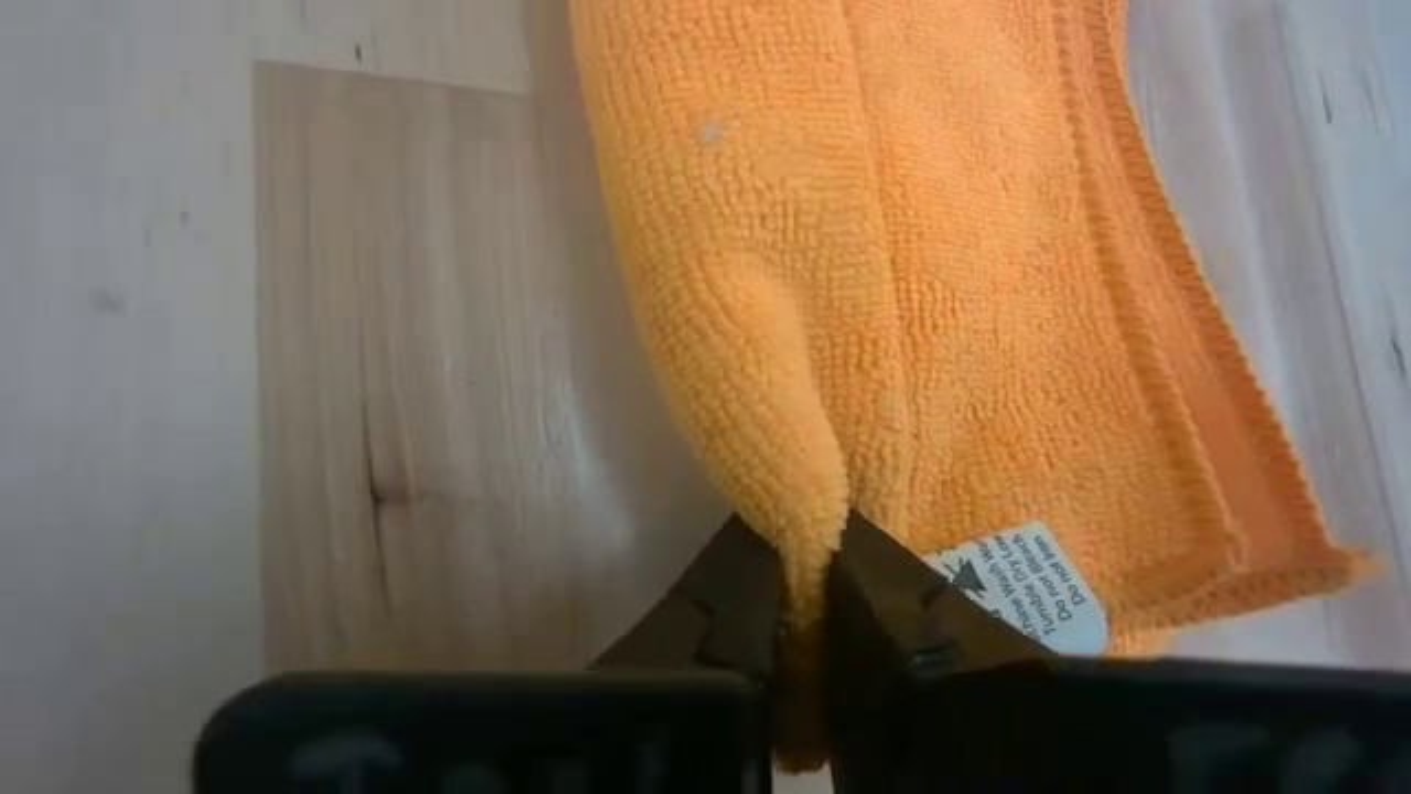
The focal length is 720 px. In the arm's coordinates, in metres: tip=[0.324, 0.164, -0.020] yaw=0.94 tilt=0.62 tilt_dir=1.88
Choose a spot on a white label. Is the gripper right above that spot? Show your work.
White label: at (1019, 583)
Going straight down, the gripper lands at: (777, 523)
Offset right in the image ≈ 0.040 m
Offset up in the image ≈ -0.009 m
Image right, in the arm's axes = (cos(yaw), sin(yaw)) = (cos(0.94), sin(0.94)) = (0.590, 0.808)
Image up, in the arm's axes = (-sin(yaw), cos(yaw)) = (-0.808, 0.590)
Move = offset right * image right + offset up * image up = 0.040 * (0.590, 0.808) + (-0.009) * (-0.808, 0.590) = (0.031, 0.027) m
Target = tip + move = (0.324, 0.164) + (0.031, 0.027) = (0.355, 0.191) m
Length of the move = sqrt(0.031^2 + 0.027^2) = 0.041 m
Lined up (within 0.02 m)? 0.041 >= 0.02, so no
